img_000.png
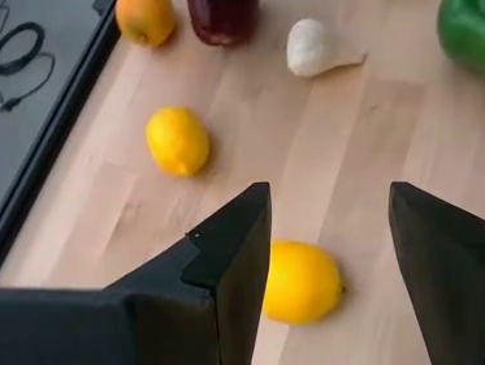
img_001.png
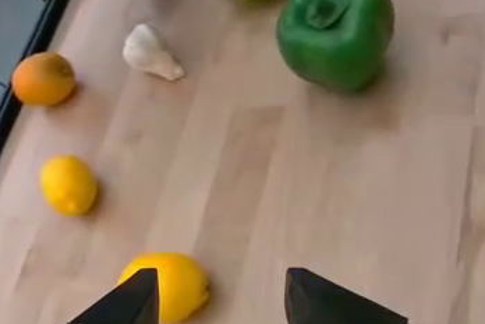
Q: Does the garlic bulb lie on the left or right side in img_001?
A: Left
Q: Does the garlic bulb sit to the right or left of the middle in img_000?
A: Right
